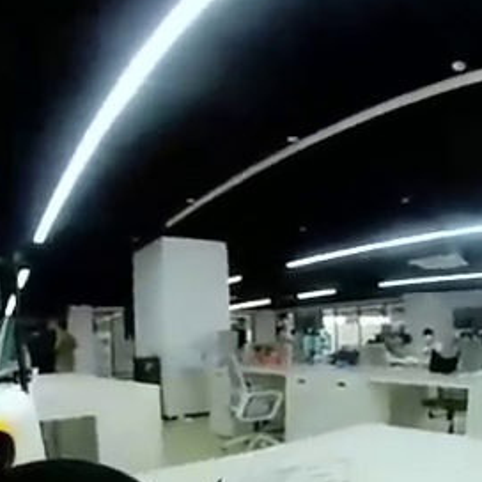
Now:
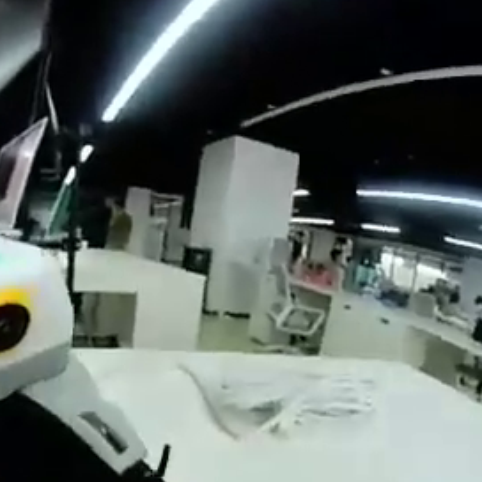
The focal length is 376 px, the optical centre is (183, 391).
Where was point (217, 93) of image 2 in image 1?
[137, 197]
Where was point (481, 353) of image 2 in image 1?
[442, 383]
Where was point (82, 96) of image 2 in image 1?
[11, 223]
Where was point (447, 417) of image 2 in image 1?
[427, 462]
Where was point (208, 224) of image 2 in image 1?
[151, 330]
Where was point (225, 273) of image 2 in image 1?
[177, 376]
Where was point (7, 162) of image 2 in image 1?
out of view
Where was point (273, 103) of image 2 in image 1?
[192, 197]
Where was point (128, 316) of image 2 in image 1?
[90, 440]
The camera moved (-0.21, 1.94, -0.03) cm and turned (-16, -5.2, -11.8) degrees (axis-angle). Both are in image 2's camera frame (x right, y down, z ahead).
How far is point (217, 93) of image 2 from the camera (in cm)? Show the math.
Match in image 1: (137, 197)
Lens distortion: too large to triangulate
Depth by eye ≈ 295.5 cm
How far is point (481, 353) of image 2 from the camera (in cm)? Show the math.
Match in image 1: (442, 383)
Lens distortion: too large to triangulate
Depth by eye ≈ 175.7 cm
